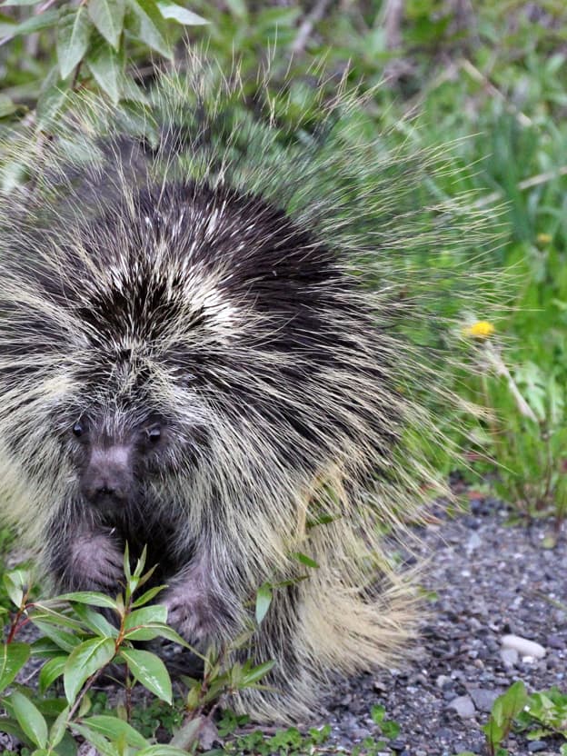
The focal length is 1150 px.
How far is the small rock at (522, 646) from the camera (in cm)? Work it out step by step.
Edge pixels: (500, 639), (545, 655)
True size ≈ 11.6 cm
Size in pixels = √((545 − 500)² + (655 − 639)²) = 48 px
Depth = focal length × true size ÷ size in pixels = 1150 × 11.6 ÷ 48 = 277.9 cm
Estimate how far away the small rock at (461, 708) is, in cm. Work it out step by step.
Edge pixels: (447, 707), (475, 707)
True size ≈ 6.2 cm
Size in pixels = 475 − 447 = 28 px
Depth = focal length × true size ÷ size in pixels = 1150 × 6.2 ÷ 28 = 254.6 cm
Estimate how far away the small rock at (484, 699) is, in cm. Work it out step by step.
Edge pixels: (468, 692), (501, 692)
True size ≈ 7.4 cm
Size in pixels = 501 − 468 = 33 px
Depth = focal length × true size ÷ size in pixels = 1150 × 7.4 ÷ 33 = 257.9 cm
